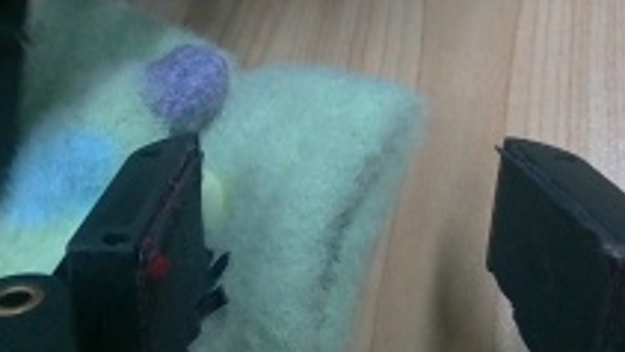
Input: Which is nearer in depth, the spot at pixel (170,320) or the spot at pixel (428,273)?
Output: the spot at pixel (170,320)
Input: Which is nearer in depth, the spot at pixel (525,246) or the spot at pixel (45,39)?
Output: the spot at pixel (525,246)
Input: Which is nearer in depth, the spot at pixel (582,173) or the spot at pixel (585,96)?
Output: the spot at pixel (582,173)
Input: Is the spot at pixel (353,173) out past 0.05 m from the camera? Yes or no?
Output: yes
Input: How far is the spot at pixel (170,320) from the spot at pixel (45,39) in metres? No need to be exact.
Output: It's about 0.09 m.
